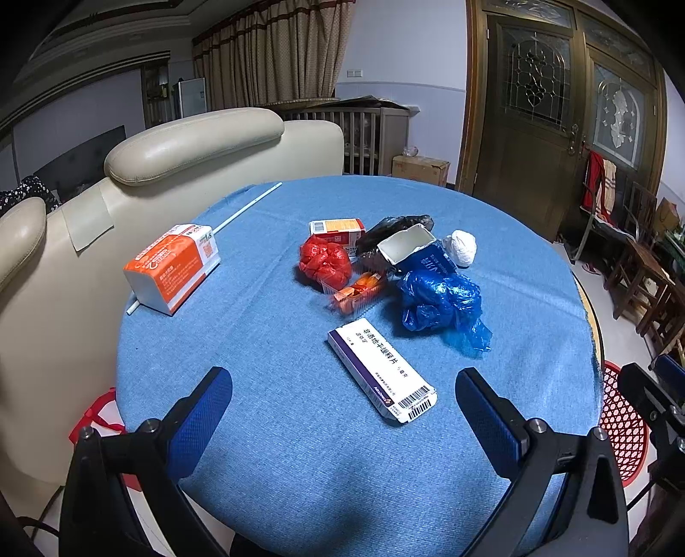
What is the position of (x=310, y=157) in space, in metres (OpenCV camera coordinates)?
(-0.107, -0.473, 0.825)

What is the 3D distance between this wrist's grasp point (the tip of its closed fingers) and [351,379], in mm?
119

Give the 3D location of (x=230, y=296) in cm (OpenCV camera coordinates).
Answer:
(-15.0, 0.4, 33.1)

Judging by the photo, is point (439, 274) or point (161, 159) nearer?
point (439, 274)

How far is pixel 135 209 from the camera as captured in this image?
0.419m

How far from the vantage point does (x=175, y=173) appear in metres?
0.472

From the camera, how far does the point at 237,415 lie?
0.677 ft

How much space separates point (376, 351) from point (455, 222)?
401 millimetres

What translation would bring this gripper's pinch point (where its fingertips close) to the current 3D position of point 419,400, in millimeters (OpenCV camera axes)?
(66, 55, 72)

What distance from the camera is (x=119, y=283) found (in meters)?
0.432

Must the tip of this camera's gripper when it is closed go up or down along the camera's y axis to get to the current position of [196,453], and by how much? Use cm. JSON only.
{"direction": "down", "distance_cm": 2.0}

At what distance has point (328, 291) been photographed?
327mm

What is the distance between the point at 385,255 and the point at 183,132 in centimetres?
53.8

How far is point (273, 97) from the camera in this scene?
257.0cm

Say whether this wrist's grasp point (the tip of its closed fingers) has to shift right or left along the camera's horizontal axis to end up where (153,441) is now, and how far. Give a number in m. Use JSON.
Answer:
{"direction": "left", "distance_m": 0.055}

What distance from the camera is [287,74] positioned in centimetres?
228.1

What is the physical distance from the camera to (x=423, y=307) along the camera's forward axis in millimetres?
260

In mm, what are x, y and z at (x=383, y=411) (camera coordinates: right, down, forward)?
(36, 99, 205)

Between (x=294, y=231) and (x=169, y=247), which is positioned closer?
(x=169, y=247)

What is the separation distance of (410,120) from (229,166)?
2278mm

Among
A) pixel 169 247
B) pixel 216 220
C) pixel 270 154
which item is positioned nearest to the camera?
pixel 169 247

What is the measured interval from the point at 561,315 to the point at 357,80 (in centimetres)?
288.8

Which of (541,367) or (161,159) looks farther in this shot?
(161,159)

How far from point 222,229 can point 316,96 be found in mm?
2869

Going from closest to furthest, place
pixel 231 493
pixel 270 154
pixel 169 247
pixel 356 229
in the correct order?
pixel 231 493
pixel 169 247
pixel 356 229
pixel 270 154

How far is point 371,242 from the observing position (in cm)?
34.7

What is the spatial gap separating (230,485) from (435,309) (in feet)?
0.827
